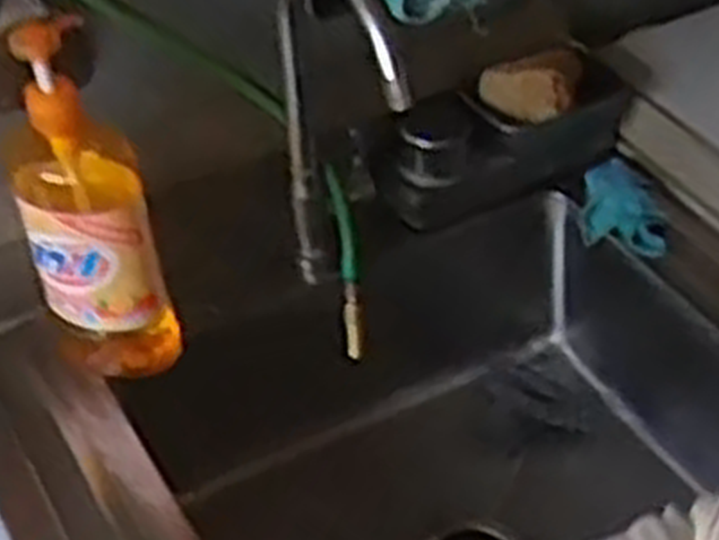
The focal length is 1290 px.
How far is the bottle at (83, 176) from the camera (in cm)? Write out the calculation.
Edge pixels: (32, 19), (133, 377)
Real span ≈ 27.2 cm
Apparent span = √((133 - 32)² + (377 - 19)²) = 372 px
Distance = focal length × real span / apparent span = 1290 × 27.2 / 372 = 94.3 cm
